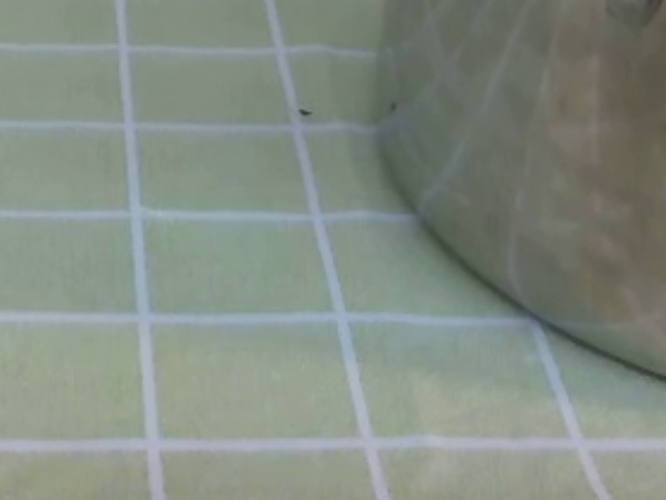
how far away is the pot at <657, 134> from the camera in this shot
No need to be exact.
around 0.31 m
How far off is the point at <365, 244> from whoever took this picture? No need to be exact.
around 0.39 m
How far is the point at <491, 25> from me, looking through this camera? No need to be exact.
around 0.34 m
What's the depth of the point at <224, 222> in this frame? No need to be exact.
around 0.39 m
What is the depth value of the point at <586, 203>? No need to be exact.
around 0.33 m
